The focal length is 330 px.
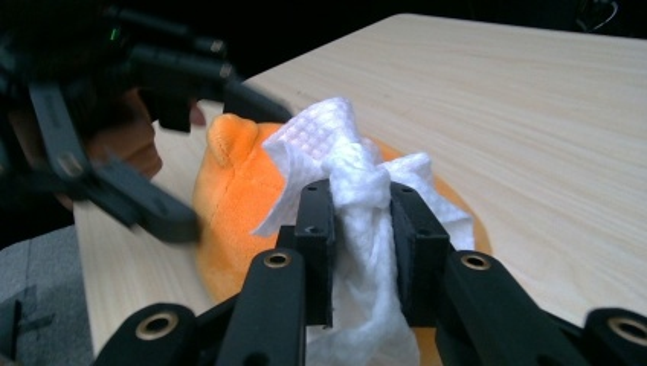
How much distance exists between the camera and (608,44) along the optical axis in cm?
38.6

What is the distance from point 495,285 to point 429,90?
359 mm

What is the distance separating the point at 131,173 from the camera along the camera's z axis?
12.0 cm

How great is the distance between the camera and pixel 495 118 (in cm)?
31.7

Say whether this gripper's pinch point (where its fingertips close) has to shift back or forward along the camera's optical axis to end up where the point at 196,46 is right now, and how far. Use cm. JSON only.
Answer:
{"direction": "forward", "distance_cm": 6.0}

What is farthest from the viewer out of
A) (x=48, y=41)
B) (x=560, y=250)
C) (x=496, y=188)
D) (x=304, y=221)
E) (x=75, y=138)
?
(x=496, y=188)

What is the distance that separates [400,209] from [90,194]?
0.111 m

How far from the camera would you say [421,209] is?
0.085m

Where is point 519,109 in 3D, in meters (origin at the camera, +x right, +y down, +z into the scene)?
(0.192, -0.072, 0.322)

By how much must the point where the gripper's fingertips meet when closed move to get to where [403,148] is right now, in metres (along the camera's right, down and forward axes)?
(0.066, -0.038, 0.195)

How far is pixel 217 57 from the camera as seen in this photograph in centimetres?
17.5

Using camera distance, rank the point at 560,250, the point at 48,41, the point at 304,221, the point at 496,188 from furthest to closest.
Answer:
the point at 496,188 → the point at 560,250 → the point at 48,41 → the point at 304,221

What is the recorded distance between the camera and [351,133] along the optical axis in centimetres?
11.9

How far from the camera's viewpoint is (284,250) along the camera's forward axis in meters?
0.069

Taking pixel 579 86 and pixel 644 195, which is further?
pixel 579 86

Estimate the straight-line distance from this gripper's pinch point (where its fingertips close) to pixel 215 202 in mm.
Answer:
52

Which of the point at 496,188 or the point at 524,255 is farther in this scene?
the point at 496,188

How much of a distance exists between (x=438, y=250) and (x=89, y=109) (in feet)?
0.555

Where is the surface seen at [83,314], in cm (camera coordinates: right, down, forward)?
(-78.8, 43.5, 108.1)

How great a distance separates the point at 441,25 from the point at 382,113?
0.947 ft

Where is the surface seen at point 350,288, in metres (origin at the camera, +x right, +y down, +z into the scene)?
(0.007, 0.027, 0.085)

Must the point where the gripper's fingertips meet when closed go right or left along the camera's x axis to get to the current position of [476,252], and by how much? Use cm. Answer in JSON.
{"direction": "right", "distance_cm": 2.4}

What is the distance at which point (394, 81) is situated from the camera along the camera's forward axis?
0.418 m

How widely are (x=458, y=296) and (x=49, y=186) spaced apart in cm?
13.6

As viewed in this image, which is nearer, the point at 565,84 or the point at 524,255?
the point at 524,255

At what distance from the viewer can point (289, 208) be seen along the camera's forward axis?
112 mm

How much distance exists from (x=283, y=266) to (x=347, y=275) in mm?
26
